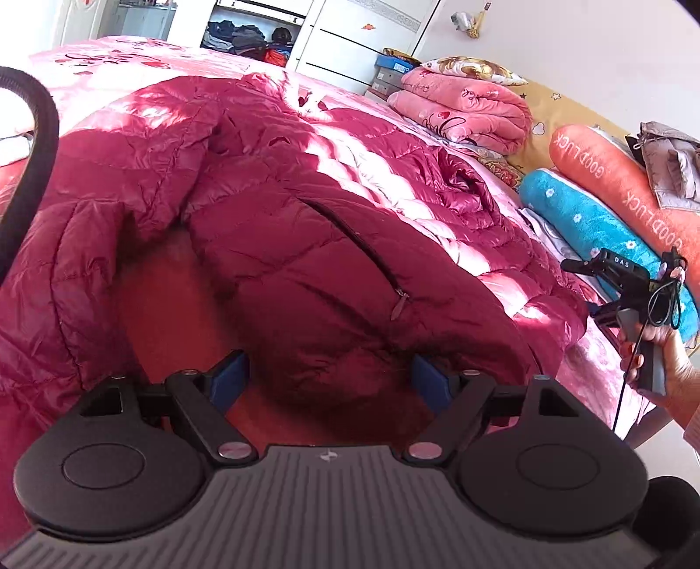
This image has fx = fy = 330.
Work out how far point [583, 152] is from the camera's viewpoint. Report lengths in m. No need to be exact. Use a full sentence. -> The range from the camera to point [583, 152] is 0.60 meters.
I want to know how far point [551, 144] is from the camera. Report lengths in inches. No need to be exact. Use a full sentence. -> The camera is separated from point [551, 144] by 27 inches.
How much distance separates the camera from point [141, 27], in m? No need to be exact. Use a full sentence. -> Seen from the camera, point [141, 27] lies at a depth of 3.56 meters.
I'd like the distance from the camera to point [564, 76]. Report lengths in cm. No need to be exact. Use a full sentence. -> Along the camera's viewing axis, point [564, 76] is 106 centimeters out.
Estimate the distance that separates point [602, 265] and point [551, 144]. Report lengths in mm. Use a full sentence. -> The real-world distance between point [602, 265] and point [551, 144] is approximately 618 millimeters.
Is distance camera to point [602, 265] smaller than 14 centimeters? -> No
